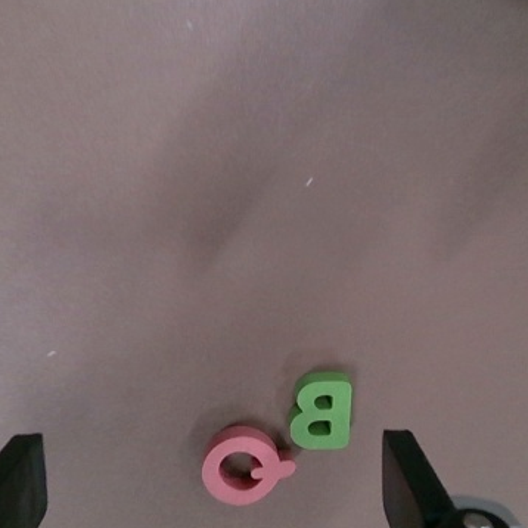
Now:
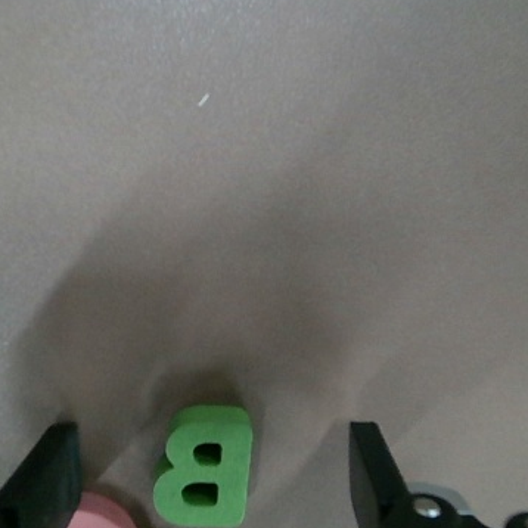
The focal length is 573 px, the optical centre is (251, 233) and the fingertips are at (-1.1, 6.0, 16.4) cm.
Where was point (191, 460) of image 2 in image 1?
[313, 406]
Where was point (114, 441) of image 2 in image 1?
[258, 393]
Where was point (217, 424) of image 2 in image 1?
[329, 383]
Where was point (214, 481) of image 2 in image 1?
[328, 419]
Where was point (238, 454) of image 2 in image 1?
[343, 402]
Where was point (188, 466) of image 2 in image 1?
[311, 410]
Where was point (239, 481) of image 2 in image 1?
[344, 419]
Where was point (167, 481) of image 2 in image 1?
[298, 421]
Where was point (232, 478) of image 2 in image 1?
[339, 417]
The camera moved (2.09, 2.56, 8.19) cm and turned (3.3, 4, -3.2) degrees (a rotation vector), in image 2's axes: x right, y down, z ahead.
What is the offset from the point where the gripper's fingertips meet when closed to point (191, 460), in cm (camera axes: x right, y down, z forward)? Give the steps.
Same point in image 1: (313, 406)
Lens distortion: small
Without the rotation = (313, 406) rotated by (-3.3, -4, 3.2) degrees = (263, 444)
Parallax in x = 263 - 191 = 72 px
Pixels from centre = 263 - 251 = 12 px
Depth = (focal length * move right - pixels from centre * move ahead) / parallax = (573 * 2.09 - 12 * 8.19) / 72 = (1197.57 - 98.28) / 72 = 1099.29 / 72 = 15.3 cm
Right of the camera = (x - centre x) * depth / focal length = (191 - 251) * 15.3 / 573 = -1.6 cm
Down from the camera = (y - centre y) * depth / focal length = (460 - 233) * 15.3 / 573 = 6.1 cm
Offset = (right, down, depth) - fingertips = (-1.6, 6.1, 15.3) - (-1.1, 6.0, 16.4) = (-0.5, 0.1, -1.1) cm
Between the fingers? yes
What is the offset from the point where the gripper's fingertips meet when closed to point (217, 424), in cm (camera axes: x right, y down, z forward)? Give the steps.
Same point in image 1: (329, 383)
Lens distortion: small
Without the rotation = (329, 383) rotated by (-3.3, -4, 3.2) degrees = (280, 421)
Parallax in x = 280 - 217 = 63 px
Pixels from centre = 280 - 251 = 29 px
Depth = (focal length * move right - pixels from centre * move ahead) / parallax = (573 * 2.09 - 29 * 8.19) / 63 = (1197.57 - 237.51) / 63 = 960.06 / 63 = 15.2 cm
Right of the camera = (x - centre x) * depth / focal length = (217 - 251) * 15.2 / 573 = -0.9 cm
Down from the camera = (y - centre y) * depth / focal length = (424 - 233) * 15.2 / 573 = 5.1 cm
Offset = (right, down, depth) - fingertips = (-0.9, 5.1, 15.2) - (-1.1, 6.0, 16.4) = (0.2, -0.9, -1.2) cm
Between the fingers? yes
